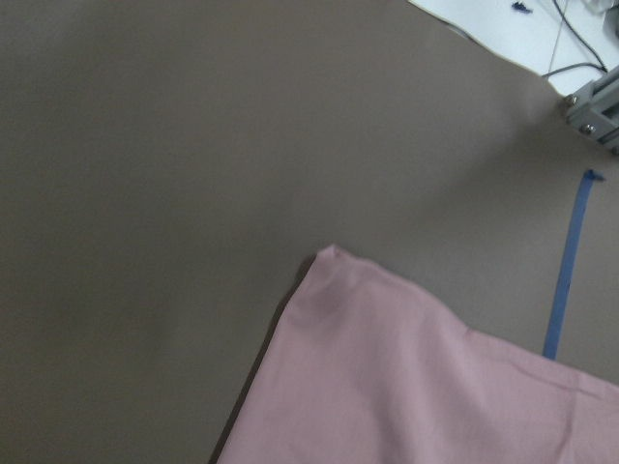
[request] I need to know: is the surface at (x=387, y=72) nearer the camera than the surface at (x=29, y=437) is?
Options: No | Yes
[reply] No
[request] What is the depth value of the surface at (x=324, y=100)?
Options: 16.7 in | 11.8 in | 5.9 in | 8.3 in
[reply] 11.8 in
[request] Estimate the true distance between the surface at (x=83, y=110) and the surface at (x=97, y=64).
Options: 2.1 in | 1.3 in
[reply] 1.3 in
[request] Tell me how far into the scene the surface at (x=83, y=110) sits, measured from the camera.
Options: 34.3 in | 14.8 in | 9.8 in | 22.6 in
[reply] 9.8 in
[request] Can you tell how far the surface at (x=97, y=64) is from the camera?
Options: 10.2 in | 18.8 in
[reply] 10.2 in
